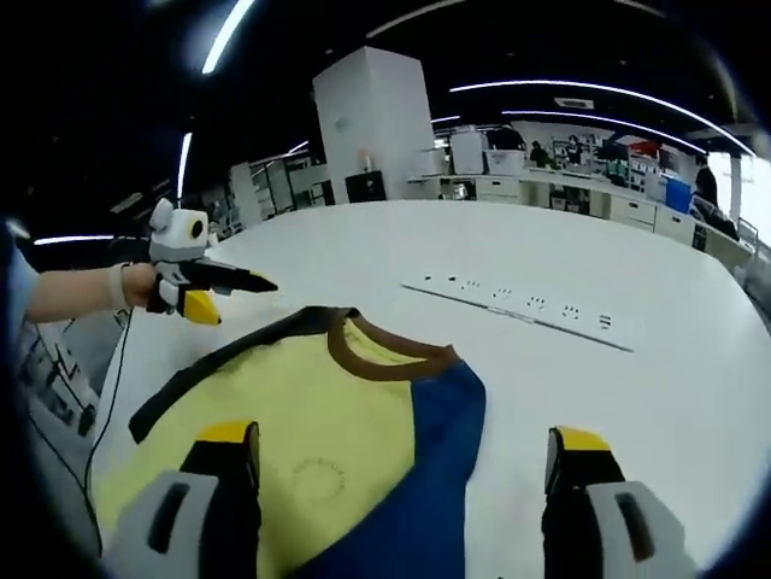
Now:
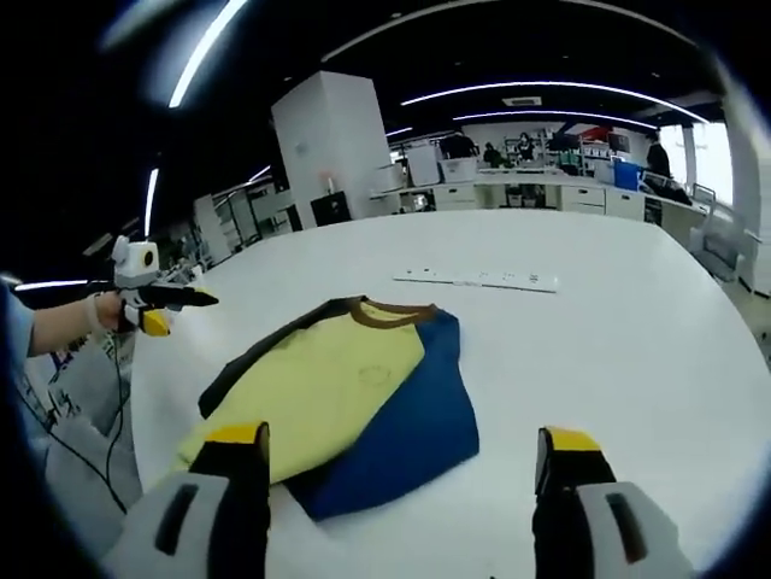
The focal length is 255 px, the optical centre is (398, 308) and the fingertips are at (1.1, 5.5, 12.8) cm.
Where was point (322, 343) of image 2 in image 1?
[277, 377]
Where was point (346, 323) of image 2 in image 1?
[314, 353]
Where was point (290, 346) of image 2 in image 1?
[239, 371]
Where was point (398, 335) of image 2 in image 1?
[378, 397]
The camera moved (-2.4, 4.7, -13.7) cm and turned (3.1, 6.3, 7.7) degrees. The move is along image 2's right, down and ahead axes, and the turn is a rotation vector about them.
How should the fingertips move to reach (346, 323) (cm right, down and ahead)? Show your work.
In image 1: (314, 353)
Lens distortion: small
Without the rotation = (314, 353) rotated by (-3.1, -6.3, -7.7) degrees = (289, 383)
Shift in y = 383 - 323 = 60 px
Pixels from centre = 383 - 308 = 75 px
Depth = (focal length × move down - pixels from centre × move ahead) / shift = (255 × 4.7 - 75 × (-13.7)) / 60 = (1198.5 - (-1027.5)) / 60 = 2226 / 60 = 37.1 cm
Right of the camera ≈ -7.8 cm
Down from the camera ≈ 2.3 cm
From the fingertips = (right, down, depth) - fingertips = (-7.8, 2.3, 37.1) - (1.1, 5.5, 12.8) = (-8.9, -3.2, 24.3) cm
Would closing now pinch that exact spot? no
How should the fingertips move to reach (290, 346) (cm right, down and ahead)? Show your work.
In image 1: (239, 371)
Lens distortion: too large to triangulate
Depth ≈ 33.2 cm
Right of the camera ≈ -15.1 cm
Down from the camera ≈ 5.4 cm
From the fingertips = (right, down, depth) - fingertips = (-15.1, 5.4, 33.2) - (1.1, 5.5, 12.8) = (-16.2, -0.1, 20.4) cm
Would closing now pinch that exact spot? no
